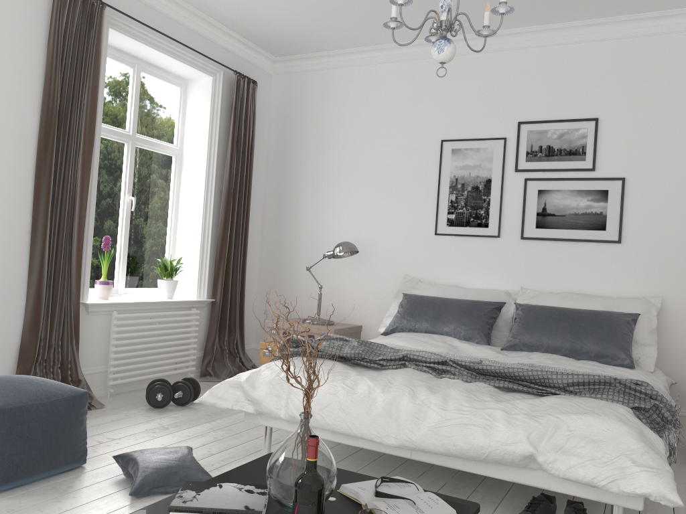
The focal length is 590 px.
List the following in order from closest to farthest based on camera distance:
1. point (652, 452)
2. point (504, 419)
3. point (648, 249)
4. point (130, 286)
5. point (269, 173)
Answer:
1. point (652, 452)
2. point (504, 419)
3. point (648, 249)
4. point (130, 286)
5. point (269, 173)

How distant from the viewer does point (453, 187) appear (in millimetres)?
4974

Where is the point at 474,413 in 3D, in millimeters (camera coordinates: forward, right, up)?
(2508, 556, -660)

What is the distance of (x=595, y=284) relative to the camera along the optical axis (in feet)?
14.6

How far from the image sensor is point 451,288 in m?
4.70

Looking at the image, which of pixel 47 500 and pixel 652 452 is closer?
pixel 652 452

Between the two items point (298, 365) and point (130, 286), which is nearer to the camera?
point (298, 365)

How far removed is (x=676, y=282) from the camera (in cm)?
420

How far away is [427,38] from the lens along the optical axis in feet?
9.41

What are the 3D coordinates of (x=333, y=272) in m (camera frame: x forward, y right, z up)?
(5.47, -0.08, -0.14)

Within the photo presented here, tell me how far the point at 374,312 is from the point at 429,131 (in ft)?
5.41

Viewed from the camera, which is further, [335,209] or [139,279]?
[335,209]

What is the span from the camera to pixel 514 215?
4.74 metres

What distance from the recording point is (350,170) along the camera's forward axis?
17.9 feet

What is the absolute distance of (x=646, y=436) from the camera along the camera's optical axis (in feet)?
7.73

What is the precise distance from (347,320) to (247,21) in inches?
107

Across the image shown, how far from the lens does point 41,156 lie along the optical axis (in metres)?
3.70

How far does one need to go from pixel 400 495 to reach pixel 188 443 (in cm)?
181

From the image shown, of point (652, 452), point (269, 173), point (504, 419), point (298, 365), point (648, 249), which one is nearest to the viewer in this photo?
point (652, 452)

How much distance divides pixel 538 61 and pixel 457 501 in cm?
383

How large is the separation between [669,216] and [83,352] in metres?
4.23

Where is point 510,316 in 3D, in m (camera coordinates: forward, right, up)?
(4.45, 1.25, -0.44)

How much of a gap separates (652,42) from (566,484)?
3.46m
